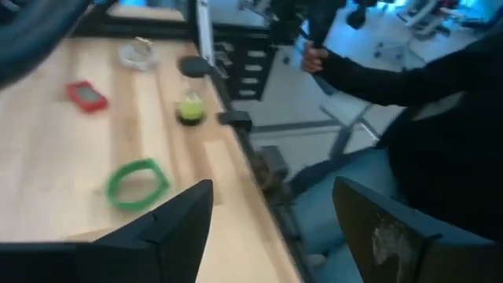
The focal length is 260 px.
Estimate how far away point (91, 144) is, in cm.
34.7
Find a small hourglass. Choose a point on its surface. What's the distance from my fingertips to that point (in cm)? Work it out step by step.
Where the fingertips would meet: pixel (276, 188), depth ≈ 11.0 cm
Small hourglass: pixel (192, 65), depth ≈ 35.9 cm
Forward = object depth − fingertip depth = 35.9 − 11.0 = 24.9 cm
Right of the fingertips ≈ -9.5 cm
Down from the fingertips ≈ -13.0 cm
Distance = √(forward² + right² + down²) = √(24.9² + (-9.5)² + (-13.0)²) = 29.7 cm
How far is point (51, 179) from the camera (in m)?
0.299
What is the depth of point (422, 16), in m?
2.800
